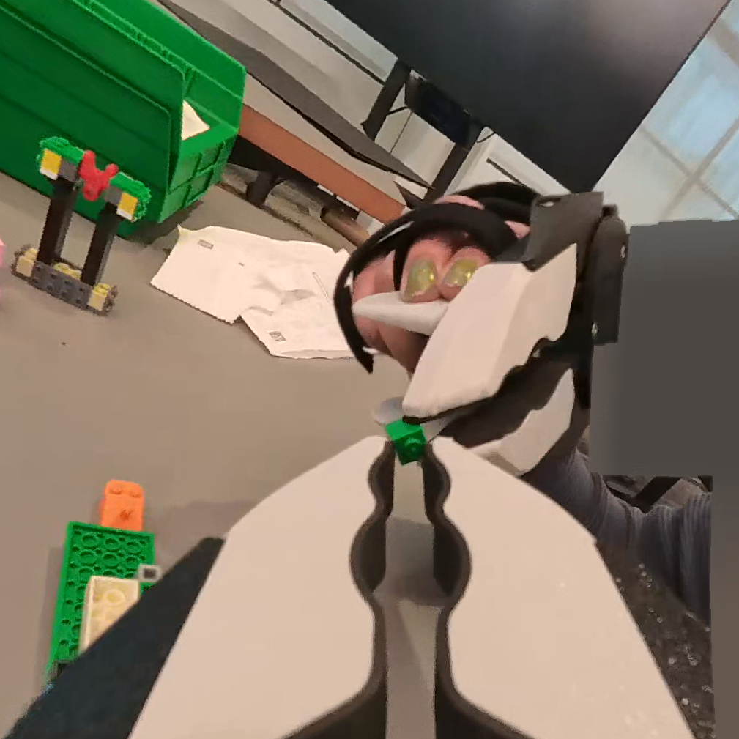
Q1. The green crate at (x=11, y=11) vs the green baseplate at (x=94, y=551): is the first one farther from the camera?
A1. yes

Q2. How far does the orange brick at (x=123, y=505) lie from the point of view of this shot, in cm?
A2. 25.5 cm from the camera.

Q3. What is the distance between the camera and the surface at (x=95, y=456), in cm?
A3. 28.8 cm.

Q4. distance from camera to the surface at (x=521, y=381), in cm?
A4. Somewhere near 19.2 cm.

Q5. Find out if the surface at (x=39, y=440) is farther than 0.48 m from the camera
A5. no

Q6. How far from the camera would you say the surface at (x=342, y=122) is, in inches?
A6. Somewhere near 42.6 in.

